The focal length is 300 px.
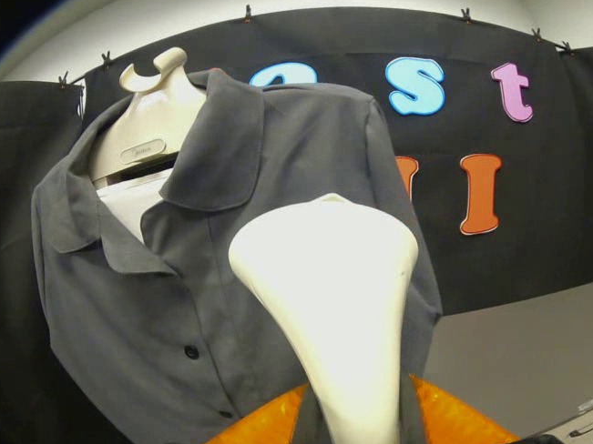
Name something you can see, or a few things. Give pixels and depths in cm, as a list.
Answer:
- mannequin form [150, 116]: 27.1 cm

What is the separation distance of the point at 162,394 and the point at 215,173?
29.4 cm

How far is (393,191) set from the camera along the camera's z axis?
26.0 cm

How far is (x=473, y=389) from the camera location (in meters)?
0.281

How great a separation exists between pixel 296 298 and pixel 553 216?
1.367 metres

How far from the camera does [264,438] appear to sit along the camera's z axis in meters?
0.076

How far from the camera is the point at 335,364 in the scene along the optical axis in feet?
0.368

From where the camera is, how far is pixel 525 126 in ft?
2.946

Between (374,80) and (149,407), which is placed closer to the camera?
(149,407)

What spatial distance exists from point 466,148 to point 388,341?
1056mm

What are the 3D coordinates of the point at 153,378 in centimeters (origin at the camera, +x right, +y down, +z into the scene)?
(-18.1, 19.5, 27.6)

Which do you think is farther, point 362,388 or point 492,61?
point 492,61

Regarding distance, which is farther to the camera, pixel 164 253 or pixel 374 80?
pixel 374 80

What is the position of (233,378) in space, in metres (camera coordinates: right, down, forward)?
(-0.077, 0.188, 0.278)

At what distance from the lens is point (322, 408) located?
11.0 centimetres

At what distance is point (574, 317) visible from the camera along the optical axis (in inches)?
13.12

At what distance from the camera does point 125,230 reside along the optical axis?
256 millimetres

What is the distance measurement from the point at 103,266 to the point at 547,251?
1.484 metres
